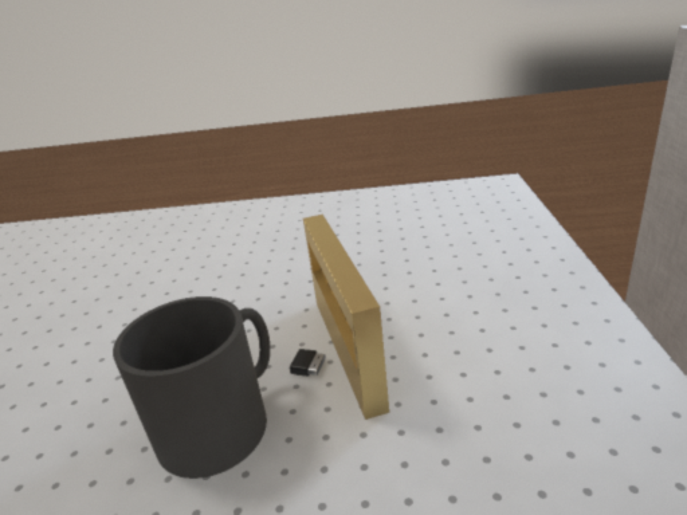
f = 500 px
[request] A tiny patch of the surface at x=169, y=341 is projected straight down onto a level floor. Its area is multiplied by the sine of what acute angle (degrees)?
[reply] 0 deg
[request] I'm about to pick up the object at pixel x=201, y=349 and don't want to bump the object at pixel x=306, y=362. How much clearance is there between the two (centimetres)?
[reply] 3 cm
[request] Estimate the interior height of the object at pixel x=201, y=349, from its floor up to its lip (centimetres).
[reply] 10 cm
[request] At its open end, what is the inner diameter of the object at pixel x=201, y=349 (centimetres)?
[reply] 8 cm
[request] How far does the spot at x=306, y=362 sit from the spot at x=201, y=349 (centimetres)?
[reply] 10 cm
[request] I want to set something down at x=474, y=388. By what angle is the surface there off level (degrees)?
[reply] 0 deg
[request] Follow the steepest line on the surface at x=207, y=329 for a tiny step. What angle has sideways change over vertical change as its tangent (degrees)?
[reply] 0 deg
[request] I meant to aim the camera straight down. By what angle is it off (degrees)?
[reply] 61 deg
